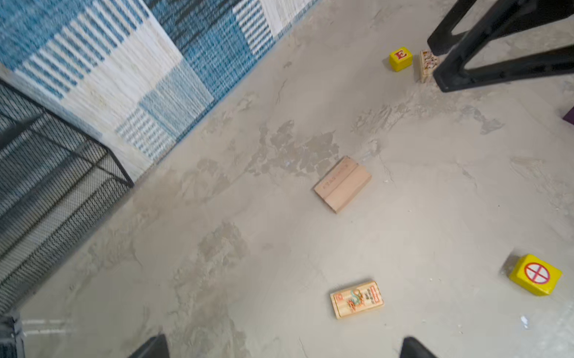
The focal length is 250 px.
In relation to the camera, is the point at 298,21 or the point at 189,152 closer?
the point at 189,152

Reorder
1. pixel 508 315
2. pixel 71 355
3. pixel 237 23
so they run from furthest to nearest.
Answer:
pixel 237 23 → pixel 71 355 → pixel 508 315

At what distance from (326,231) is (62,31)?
49.2 cm

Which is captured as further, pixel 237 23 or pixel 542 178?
pixel 237 23

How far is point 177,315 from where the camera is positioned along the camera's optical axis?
382 mm

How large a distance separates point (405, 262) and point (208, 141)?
0.422 metres

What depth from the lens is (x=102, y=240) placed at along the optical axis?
0.502m

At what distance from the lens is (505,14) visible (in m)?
0.124

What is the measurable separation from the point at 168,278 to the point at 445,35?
47.1cm

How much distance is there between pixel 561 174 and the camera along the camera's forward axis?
1.025ft

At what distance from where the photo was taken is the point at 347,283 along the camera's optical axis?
331mm

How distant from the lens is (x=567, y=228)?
0.944 feet

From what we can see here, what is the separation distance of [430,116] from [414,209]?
152 millimetres

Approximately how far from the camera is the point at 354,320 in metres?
0.310

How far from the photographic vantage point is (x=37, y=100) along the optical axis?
39.4 cm

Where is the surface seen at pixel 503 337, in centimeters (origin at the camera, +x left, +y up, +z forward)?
(-23.0, -15.8, 26.3)

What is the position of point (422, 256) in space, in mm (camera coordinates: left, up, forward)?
(-173, -94, 318)

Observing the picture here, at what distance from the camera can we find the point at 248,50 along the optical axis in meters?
0.603

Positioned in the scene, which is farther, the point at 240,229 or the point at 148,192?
the point at 148,192

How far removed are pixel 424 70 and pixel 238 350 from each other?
0.500m

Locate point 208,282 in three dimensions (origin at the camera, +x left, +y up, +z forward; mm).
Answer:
(126, -155, 391)

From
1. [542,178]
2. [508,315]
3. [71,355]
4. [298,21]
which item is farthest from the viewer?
[298,21]

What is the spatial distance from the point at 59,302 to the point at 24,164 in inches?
9.93
